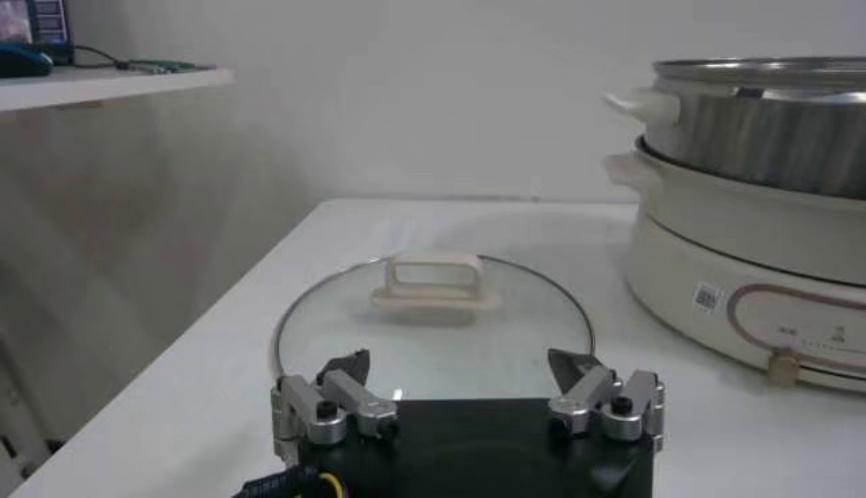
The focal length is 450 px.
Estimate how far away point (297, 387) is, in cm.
17.3
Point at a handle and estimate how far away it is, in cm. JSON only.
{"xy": [651, 106], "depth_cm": 36.0}
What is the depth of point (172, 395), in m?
0.335
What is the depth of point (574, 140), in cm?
69.4
